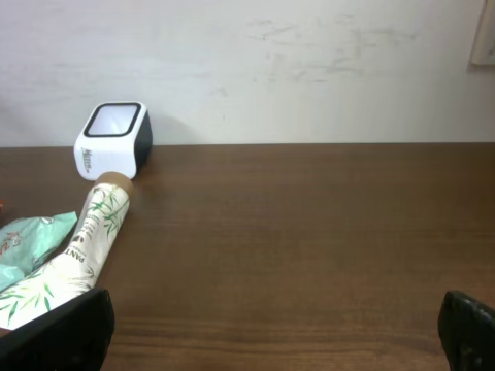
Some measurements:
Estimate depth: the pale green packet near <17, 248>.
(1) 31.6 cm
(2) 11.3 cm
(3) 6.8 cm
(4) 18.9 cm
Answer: 1
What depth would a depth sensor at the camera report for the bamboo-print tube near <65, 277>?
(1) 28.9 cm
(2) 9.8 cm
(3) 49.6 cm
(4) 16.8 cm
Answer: 1
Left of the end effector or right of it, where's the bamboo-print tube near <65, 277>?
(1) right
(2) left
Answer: 2
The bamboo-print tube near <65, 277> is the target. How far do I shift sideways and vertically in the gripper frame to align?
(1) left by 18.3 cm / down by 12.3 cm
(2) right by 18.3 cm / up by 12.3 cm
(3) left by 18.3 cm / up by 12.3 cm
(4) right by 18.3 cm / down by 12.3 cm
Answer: 1
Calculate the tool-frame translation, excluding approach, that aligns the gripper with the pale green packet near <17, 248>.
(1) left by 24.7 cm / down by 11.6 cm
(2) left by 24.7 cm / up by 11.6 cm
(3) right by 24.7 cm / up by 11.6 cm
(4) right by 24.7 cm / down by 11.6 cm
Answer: 1
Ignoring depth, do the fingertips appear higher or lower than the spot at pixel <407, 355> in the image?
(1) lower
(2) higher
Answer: 2
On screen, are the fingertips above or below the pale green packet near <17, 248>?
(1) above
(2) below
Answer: 2
